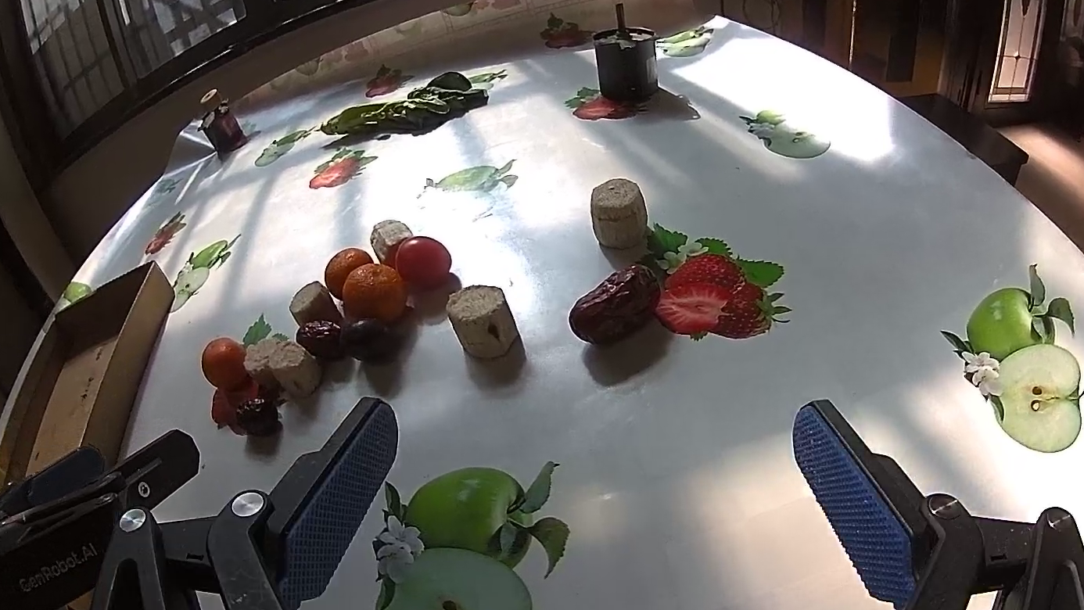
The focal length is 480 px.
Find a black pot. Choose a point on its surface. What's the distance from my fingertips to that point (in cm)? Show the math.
Where the fingertips would meet: at (597, 394), depth ≈ 12.9 cm
Black pot: at (627, 61), depth ≈ 41.1 cm
Forward = object depth − fingertip depth = 41.1 − 12.9 = 28.2 cm
Right of the fingertips ≈ 3.0 cm
Down from the fingertips ≈ -22.0 cm
Total distance = √(forward² + right² + down²) = √(28.2² + 3.0² + (-22.0)²) = 35.9 cm
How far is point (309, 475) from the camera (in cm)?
7.2
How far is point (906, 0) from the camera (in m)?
0.991
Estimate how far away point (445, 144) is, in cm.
41.5
